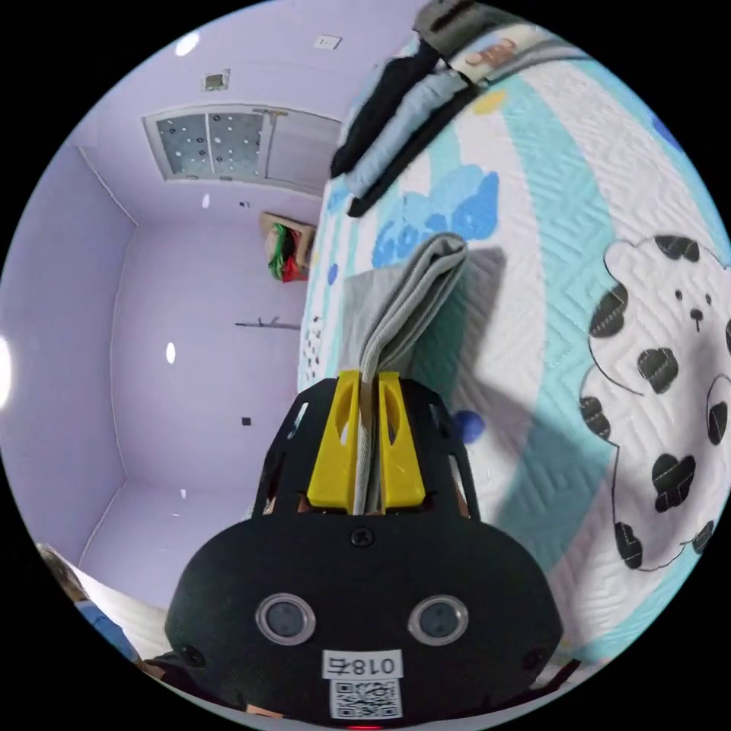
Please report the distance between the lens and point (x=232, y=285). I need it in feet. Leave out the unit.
5.8
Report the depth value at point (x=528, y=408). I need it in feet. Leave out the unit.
0.4
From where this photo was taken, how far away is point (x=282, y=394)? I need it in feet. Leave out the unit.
6.9
